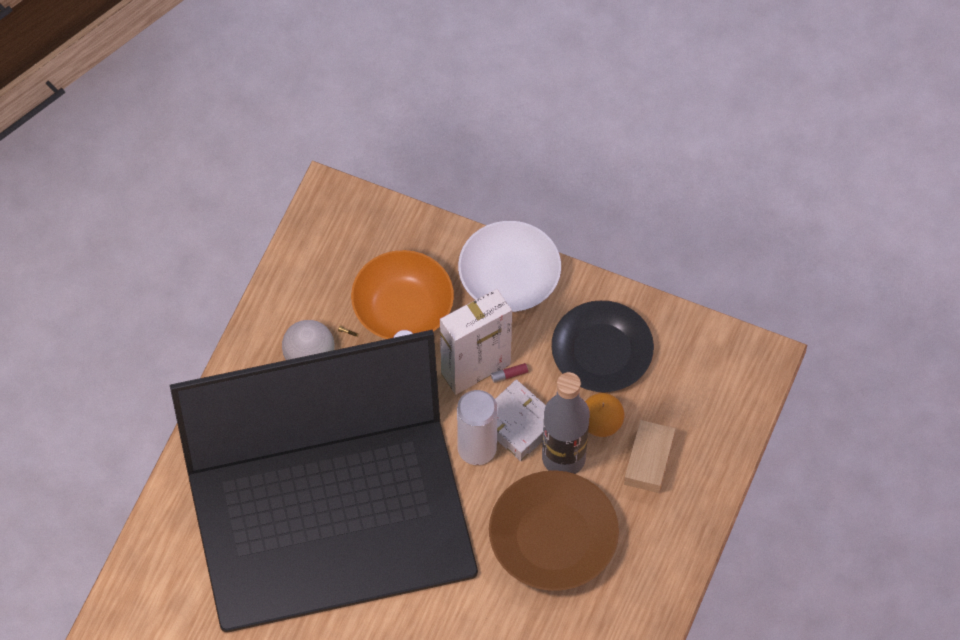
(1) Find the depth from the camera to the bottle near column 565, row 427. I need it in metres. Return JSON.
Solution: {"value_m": 4.02}
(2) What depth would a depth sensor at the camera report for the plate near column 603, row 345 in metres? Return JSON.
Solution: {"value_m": 4.24}
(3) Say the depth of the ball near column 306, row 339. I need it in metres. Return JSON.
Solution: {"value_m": 4.17}
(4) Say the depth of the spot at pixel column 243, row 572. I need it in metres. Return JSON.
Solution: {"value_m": 4.08}
